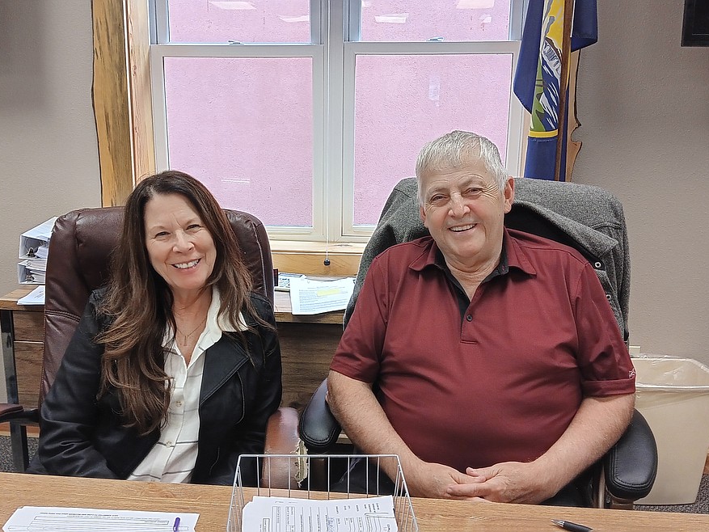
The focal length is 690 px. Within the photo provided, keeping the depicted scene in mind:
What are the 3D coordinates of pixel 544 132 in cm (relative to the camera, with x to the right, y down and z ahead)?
(59, -41, 216)

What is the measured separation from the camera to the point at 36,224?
254 cm

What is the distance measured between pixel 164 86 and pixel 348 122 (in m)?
0.71

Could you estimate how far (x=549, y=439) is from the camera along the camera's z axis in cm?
150

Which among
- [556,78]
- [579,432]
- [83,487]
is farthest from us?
[556,78]

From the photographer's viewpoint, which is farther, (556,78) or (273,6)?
(273,6)

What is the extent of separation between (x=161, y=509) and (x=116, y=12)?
1879 mm

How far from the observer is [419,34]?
2.53 m

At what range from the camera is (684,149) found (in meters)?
2.35

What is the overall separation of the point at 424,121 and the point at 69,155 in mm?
1308

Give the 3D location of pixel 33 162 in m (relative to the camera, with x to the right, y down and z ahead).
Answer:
(-1.18, -0.38, 2.49)

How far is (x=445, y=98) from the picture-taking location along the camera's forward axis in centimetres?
257

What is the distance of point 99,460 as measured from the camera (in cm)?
147

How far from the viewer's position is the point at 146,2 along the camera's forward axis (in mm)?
2519

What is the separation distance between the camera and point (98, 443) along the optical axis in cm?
151

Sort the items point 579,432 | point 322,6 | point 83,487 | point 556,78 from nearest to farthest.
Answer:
point 83,487, point 579,432, point 556,78, point 322,6

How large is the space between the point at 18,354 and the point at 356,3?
1.69m

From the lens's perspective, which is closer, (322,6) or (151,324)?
(151,324)

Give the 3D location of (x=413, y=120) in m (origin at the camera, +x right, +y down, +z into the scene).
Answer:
(0.22, -0.54, 2.60)

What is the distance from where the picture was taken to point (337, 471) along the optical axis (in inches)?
62.2

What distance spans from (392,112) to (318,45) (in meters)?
0.37

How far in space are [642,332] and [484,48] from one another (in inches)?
45.7
